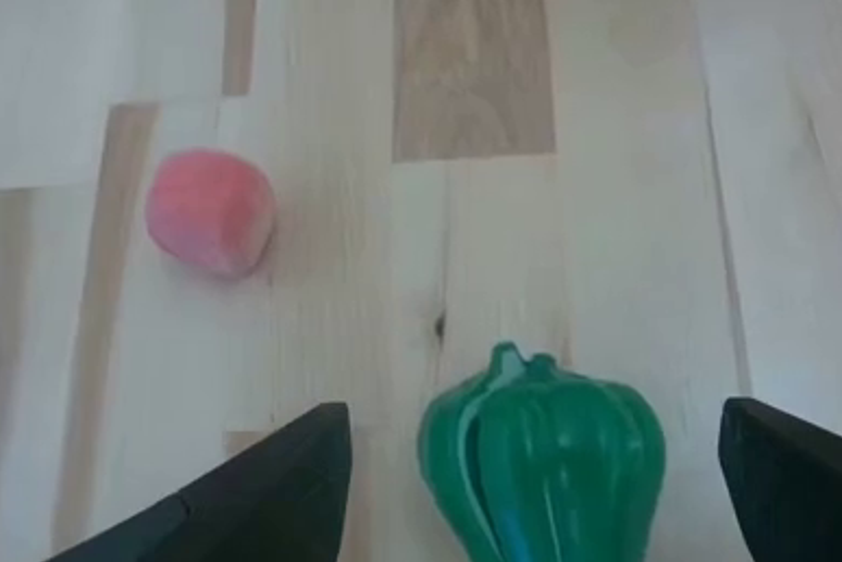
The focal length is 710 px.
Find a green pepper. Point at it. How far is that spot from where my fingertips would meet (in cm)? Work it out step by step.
Where the fingertips would meet: at (538, 425), depth ≈ 10.9 cm
Green pepper: at (547, 480), depth ≈ 13.4 cm
Forward = object depth - fingertip depth = 13.4 - 10.9 = 2.5 cm
Right of the fingertips ≈ 0.4 cm
Down from the fingertips ≈ 1.5 cm
Straight-line distance = √(forward² + right² + down²) = √(2.5² + 0.4² + 1.5²) = 2.9 cm
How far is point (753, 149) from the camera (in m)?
0.19
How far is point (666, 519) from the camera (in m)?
0.17
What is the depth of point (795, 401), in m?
0.17
